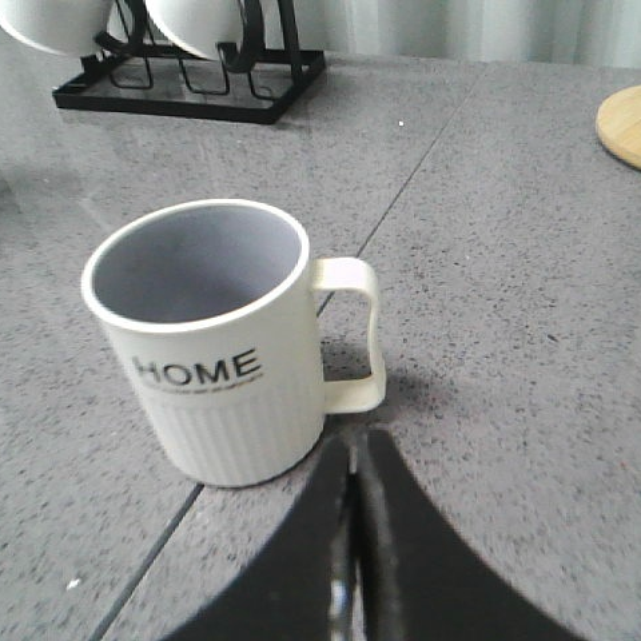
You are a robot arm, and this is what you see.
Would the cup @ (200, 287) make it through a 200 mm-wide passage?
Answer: yep
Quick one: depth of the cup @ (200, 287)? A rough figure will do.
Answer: About 28 cm.
